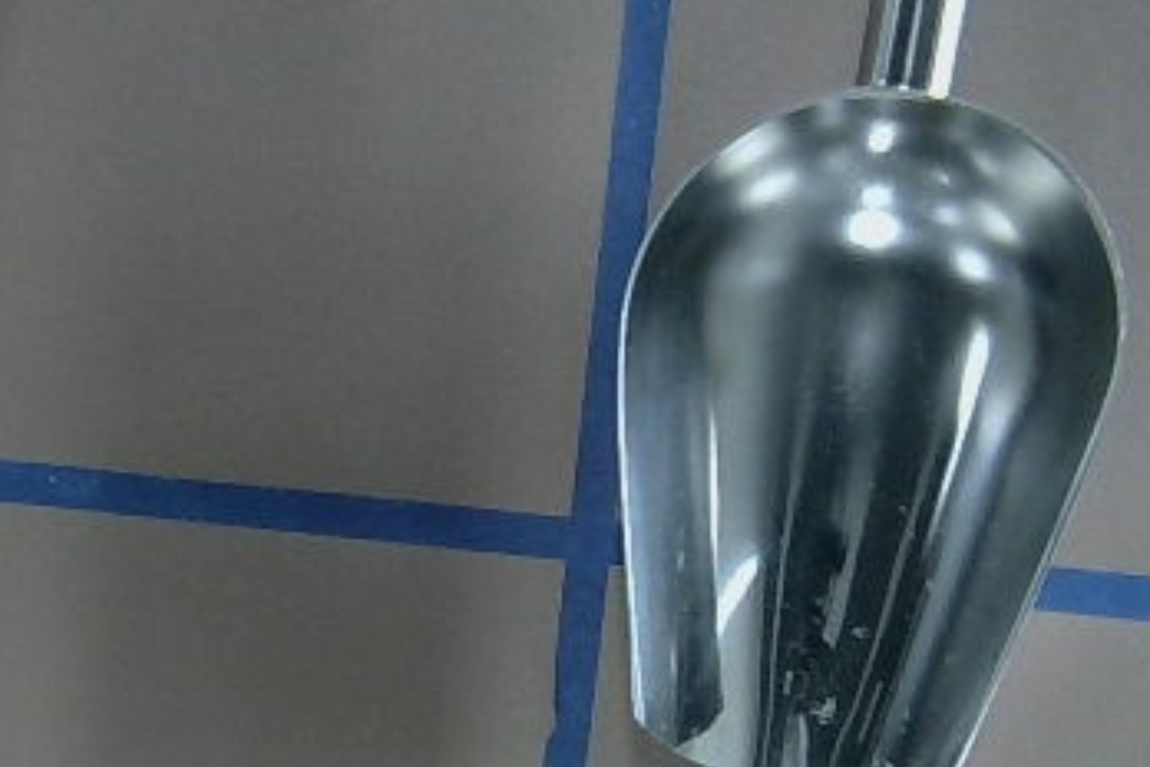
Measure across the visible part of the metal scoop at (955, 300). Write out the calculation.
Physical size ≈ 9.2 cm
Endpoints: (672, 202), (1115, 356)
Apparent size = sqrt((1115 - 672)^2 + (356 - 202)^2) = 469 px
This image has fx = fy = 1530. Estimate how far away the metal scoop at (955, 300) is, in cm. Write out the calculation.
Depth = focal length * physical size / apparent size = 1530 * 9.2 / 469 = 30.0 cm
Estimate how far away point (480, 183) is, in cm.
35.0
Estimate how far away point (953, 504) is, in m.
0.312
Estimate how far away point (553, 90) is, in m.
0.348
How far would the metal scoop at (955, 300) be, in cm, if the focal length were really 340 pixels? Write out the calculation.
Depth = focal length * physical size / apparent size = 340 * 9.2 / 469 = 6.7 cm
